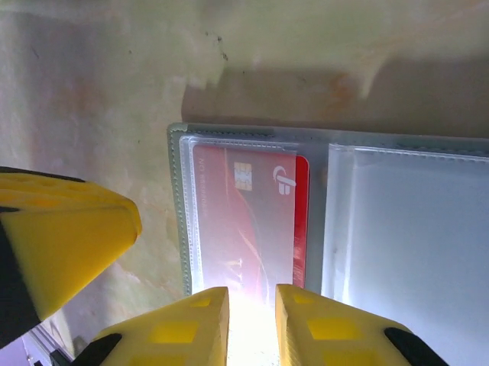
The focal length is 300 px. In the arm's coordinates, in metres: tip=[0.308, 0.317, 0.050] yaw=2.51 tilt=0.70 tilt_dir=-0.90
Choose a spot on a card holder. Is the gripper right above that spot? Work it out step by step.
Card holder: at (244, 213)
Spot straight below the gripper: (296, 263)
Error right in the image ≈ -0.023 m
Error up in the image ≈ 0.016 m
Image right, in the arm's axes = (cos(yaw), sin(yaw)) = (cos(2.51), sin(2.51)) = (-0.807, 0.590)
Image up, in the arm's axes = (-sin(yaw), cos(yaw)) = (-0.590, -0.807)
Move = error right · image right + error up · image up = -0.023 · (-0.807, 0.590) + 0.016 · (-0.590, -0.807) = (0.009, -0.026) m
Target = tip + move = (0.308, 0.317) + (0.009, -0.026) = (0.317, 0.291) m
Length of the move = √(0.009² + (-0.026)²) = 0.028 m
Lined up (within 0.02 m)? 0.028 ≥ 0.02, so no
